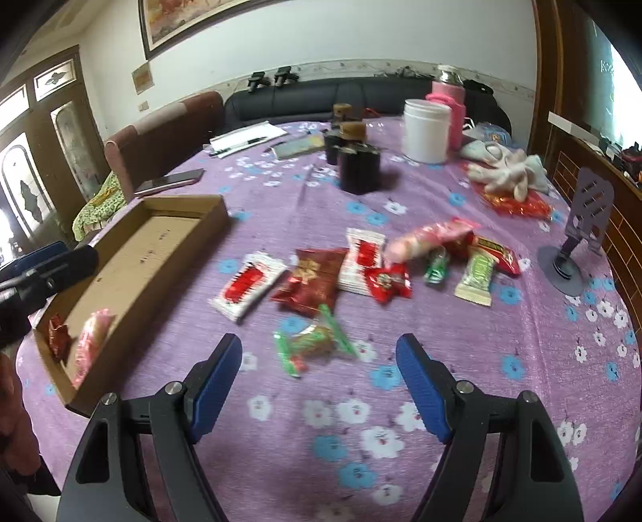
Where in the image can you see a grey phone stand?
(578, 240)

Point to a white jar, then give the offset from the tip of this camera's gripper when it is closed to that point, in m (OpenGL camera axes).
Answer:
(425,131), offset (0.172, 0.265, -0.203)

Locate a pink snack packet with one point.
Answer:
(90, 341)

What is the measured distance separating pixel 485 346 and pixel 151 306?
30.0 cm

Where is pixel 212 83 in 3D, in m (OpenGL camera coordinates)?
(-0.857, 1.486, -1.411)

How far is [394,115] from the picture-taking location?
3.761 feet

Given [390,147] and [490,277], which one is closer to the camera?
[490,277]

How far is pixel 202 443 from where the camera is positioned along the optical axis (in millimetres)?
127

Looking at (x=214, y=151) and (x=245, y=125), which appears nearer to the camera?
(x=214, y=151)

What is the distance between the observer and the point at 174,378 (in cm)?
16.3

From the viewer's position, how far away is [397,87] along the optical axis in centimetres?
106.3

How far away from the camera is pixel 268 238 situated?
27.1 cm

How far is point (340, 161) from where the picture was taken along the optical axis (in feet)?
0.977

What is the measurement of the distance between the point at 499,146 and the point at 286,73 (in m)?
1.477

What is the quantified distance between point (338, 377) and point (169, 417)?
123 millimetres

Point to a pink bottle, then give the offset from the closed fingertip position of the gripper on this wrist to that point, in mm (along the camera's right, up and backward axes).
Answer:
(455, 106), offset (258, 349, -211)

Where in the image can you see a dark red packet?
(57, 335)

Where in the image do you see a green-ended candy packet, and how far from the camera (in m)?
(311, 343), 0.160 m

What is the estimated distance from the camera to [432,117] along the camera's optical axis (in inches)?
12.21

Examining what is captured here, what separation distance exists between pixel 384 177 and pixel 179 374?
13.54 inches

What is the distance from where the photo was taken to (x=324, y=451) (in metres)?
0.123

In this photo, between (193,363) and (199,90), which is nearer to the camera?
(193,363)

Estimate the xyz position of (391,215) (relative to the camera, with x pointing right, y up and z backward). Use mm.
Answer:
(84, 64, -276)
